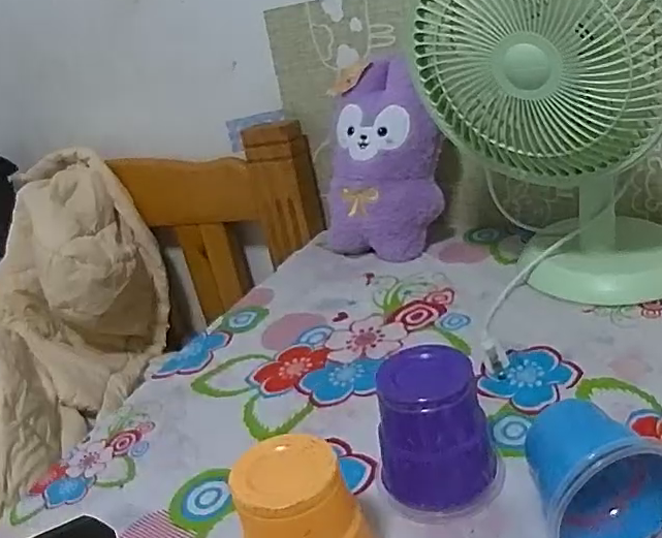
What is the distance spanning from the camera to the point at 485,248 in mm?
662

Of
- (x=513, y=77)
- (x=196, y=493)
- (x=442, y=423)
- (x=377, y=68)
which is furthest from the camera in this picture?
(x=377, y=68)

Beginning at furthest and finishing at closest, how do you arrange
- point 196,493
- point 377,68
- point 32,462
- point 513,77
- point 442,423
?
point 377,68 → point 32,462 → point 513,77 → point 196,493 → point 442,423

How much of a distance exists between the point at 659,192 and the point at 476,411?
0.422 metres

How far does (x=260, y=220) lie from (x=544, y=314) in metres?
0.415

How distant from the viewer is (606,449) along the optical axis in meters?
0.255

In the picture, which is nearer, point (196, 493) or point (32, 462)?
point (196, 493)

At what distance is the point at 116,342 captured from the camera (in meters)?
0.892

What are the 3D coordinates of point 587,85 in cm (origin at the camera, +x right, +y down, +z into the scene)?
(17.6, -13.6, 41.3)

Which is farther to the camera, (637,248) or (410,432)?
(637,248)

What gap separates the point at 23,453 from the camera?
1.774ft

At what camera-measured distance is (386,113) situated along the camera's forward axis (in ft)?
2.151

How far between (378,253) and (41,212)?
18.29 inches

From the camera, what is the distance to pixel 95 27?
33.72 inches

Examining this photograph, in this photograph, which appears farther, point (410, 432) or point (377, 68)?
point (377, 68)

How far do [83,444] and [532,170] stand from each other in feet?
1.393

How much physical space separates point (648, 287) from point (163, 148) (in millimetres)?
679

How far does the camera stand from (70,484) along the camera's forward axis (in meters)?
0.432

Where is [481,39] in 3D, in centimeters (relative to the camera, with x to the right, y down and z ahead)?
(10.7, -17.3, 44.2)

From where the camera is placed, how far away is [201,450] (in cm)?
43.9

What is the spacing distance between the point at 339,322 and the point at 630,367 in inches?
10.20

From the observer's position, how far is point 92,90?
908 millimetres

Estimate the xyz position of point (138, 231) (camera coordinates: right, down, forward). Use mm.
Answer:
(-283, -61, 914)
